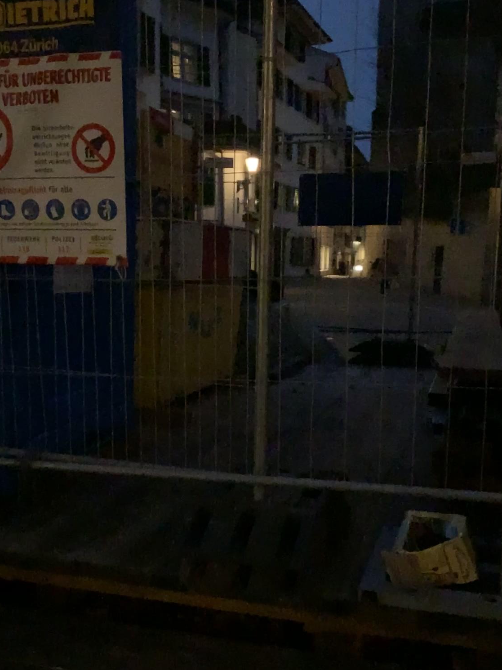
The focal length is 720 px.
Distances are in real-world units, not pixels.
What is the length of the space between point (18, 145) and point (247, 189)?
0.74 metres

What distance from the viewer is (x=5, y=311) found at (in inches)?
94.0

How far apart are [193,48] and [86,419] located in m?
1.17

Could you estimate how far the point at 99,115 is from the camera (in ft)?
7.10

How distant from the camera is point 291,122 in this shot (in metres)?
2.01

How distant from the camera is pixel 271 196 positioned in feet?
6.73

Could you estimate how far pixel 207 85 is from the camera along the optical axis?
2.08m

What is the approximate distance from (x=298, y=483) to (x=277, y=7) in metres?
1.32

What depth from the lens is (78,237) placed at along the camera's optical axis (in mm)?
2221

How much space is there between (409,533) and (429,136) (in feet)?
4.21

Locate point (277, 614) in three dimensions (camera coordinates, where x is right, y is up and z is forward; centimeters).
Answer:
(8, -79, 201)

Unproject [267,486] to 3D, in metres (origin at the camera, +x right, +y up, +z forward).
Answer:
(0.05, -0.45, 2.12)

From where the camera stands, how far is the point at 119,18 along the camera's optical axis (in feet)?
6.88

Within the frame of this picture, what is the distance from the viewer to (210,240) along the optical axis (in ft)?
12.7

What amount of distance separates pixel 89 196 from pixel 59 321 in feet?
1.34

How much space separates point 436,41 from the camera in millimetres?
1855

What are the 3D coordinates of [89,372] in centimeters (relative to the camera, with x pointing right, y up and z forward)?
(-51, -12, 228)
